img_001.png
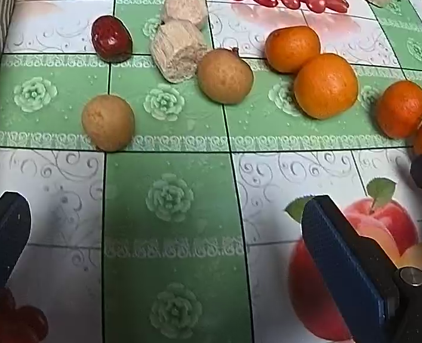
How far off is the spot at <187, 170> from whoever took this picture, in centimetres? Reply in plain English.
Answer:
Around 16.8 centimeters.
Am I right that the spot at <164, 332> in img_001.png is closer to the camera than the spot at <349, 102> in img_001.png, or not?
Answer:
yes
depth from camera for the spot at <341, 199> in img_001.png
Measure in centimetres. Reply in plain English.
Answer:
It's 17.5 centimeters away.
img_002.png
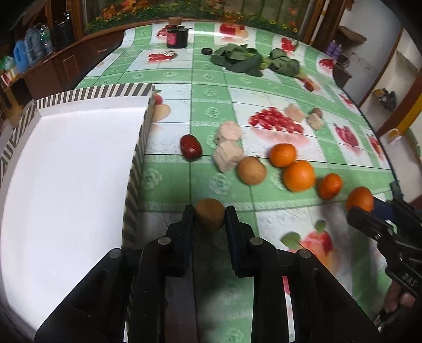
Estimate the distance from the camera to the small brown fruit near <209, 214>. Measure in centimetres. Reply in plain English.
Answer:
Its depth is about 11.1 centimeters.
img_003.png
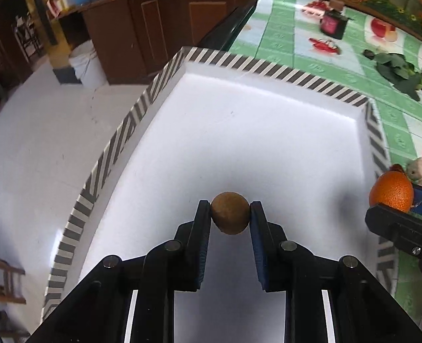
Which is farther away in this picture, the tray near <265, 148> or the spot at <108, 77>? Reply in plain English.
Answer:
I'd go with the spot at <108, 77>.
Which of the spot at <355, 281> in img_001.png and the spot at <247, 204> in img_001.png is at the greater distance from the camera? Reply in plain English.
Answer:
I'd go with the spot at <247, 204> in img_001.png.
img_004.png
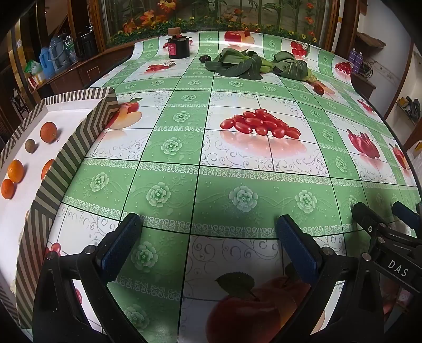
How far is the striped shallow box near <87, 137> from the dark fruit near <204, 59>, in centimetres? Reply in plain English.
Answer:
30.0 centimeters
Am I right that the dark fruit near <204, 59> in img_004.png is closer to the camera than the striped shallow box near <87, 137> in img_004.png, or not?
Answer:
no
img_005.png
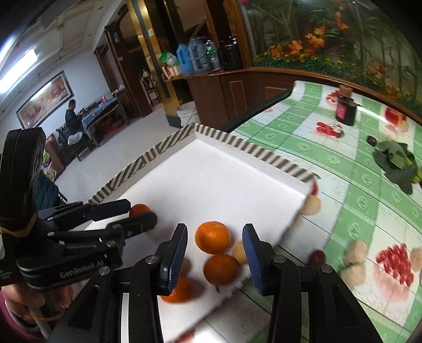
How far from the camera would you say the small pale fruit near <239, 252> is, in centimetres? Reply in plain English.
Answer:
I'd estimate 13.9 centimeters.
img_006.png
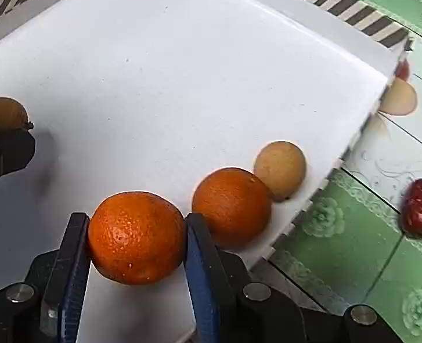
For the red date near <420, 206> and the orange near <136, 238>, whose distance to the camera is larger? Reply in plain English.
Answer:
The red date lies farther out.
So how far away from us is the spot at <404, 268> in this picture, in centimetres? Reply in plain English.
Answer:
Roughly 14.6 centimeters from the viewpoint.
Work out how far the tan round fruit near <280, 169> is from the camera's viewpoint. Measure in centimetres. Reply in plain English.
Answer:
It's roughly 14.7 centimeters from the lens.
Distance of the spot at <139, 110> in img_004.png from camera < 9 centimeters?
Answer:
no
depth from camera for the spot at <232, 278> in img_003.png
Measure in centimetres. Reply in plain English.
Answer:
About 13.0 centimeters.
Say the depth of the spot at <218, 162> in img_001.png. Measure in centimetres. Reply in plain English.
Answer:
I'd say 17.3 centimeters.
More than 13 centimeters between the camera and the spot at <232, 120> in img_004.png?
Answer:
yes
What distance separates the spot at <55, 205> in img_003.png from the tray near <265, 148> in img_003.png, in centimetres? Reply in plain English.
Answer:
It comes to 130.8 centimeters.
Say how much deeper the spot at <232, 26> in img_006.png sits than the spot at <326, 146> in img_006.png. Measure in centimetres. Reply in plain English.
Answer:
4.1 centimeters behind.
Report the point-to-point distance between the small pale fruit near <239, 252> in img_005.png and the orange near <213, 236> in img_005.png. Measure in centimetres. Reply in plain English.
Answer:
Estimated: 2.8 centimeters.
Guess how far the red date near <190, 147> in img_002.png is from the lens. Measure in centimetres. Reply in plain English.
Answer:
Estimated at 15.3 centimeters.
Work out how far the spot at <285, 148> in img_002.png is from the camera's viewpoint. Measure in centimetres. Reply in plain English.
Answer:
Maybe 15.6 centimeters.
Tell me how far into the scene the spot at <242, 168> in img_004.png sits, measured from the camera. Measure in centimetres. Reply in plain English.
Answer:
The spot at <242, 168> in img_004.png sits about 14.2 centimeters away.
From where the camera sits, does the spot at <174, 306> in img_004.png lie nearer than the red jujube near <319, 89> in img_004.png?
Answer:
yes
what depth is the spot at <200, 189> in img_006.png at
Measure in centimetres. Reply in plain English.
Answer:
I'd say 14.0 centimeters.
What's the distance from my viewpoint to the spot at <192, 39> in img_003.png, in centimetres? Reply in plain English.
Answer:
It's about 117.5 centimeters away.
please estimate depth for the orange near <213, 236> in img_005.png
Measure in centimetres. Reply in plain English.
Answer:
Roughly 14.7 centimeters.
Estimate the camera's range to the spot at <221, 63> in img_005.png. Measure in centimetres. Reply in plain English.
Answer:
The depth is 108.9 centimeters.
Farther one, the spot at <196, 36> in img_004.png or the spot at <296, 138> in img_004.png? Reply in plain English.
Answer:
The spot at <196, 36> in img_004.png is further away.
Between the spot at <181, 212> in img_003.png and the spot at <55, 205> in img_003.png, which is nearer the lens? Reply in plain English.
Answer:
It's the spot at <181, 212> in img_003.png.
